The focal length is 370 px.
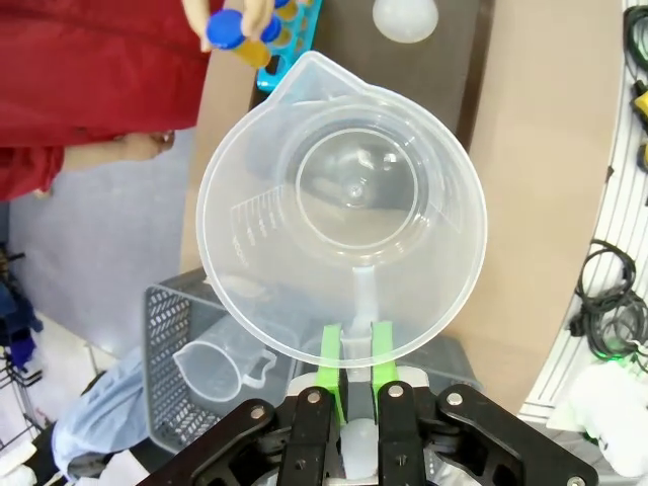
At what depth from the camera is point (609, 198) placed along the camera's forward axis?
525 millimetres

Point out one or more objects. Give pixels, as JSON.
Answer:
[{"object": "clear measuring beaker", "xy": [344, 204]}]

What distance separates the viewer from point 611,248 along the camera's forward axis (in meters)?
0.533

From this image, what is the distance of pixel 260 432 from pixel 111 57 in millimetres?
534

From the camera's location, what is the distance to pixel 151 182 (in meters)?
1.569

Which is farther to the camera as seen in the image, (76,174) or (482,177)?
(76,174)

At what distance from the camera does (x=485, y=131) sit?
0.433 metres

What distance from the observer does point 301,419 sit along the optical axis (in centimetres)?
9.6

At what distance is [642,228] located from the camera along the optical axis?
517mm

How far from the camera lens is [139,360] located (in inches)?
56.38

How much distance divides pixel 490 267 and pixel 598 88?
1.014 feet

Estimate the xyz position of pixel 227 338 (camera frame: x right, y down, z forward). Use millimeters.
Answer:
(-135, 120, 473)

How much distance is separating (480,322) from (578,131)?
307 mm

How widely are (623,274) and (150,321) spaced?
2.689ft

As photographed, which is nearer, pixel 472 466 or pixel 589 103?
pixel 472 466

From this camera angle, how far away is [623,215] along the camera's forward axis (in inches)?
20.61

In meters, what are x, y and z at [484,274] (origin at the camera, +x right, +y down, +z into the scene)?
(0.216, 0.035, 0.475)

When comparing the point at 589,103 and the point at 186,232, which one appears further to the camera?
the point at 186,232
